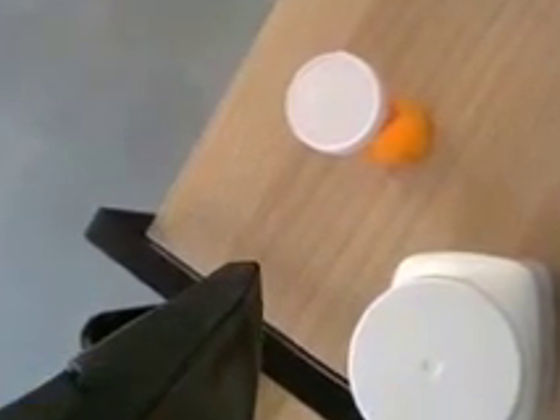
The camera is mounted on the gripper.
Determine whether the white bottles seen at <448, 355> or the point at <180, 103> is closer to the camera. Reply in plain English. Depth-wise, of the white bottles seen at <448, 355> and the point at <180, 103>, the nearer is the white bottles seen at <448, 355>.
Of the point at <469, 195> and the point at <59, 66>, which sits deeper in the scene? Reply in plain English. Between the point at <469, 195> and the point at <59, 66>, the one lying at greater depth is the point at <59, 66>.
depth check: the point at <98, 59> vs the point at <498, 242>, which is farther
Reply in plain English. Of the point at <98, 59> and the point at <498, 242>, the one sitting further away is the point at <98, 59>.
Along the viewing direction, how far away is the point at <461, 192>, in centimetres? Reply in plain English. From where the picture was taken, the point at <461, 192> is about 26.6 cm away.
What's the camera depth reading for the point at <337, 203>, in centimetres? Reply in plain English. From where the picture was taken, the point at <337, 203> is about 28.4 cm away.
